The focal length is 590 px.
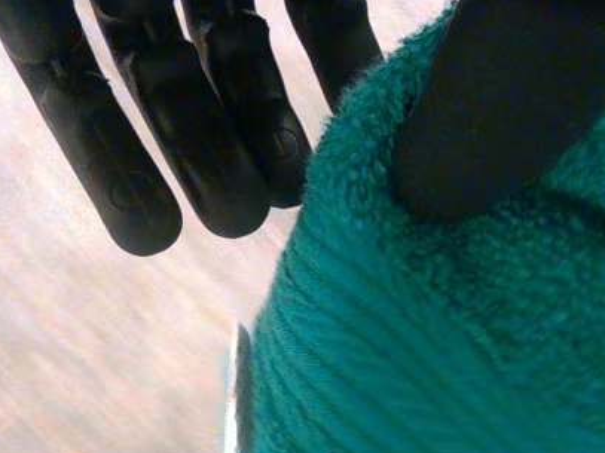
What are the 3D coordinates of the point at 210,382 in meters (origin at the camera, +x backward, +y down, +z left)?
(-0.643, 0.174, 0.103)

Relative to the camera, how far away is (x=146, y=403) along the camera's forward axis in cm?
62.2

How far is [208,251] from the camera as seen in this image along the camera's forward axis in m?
0.643

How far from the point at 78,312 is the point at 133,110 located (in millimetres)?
220

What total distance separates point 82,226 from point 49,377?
0.160 m

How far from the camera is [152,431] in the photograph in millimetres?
624

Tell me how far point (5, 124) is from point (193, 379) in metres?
0.329

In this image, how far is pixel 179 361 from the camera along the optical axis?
63.3 centimetres

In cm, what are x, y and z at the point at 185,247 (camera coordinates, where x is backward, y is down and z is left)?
(-63.4, 2.3, 12.8)

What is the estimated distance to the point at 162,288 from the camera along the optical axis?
627 mm

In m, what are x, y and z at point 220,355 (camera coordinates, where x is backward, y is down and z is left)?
(-0.646, 0.144, 0.091)

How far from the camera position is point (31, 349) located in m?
0.587

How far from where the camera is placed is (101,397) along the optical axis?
0.608m

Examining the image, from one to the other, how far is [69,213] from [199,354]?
205 millimetres

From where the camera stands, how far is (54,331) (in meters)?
0.593

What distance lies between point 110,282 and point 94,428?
15.5cm

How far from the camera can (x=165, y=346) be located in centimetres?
62.8
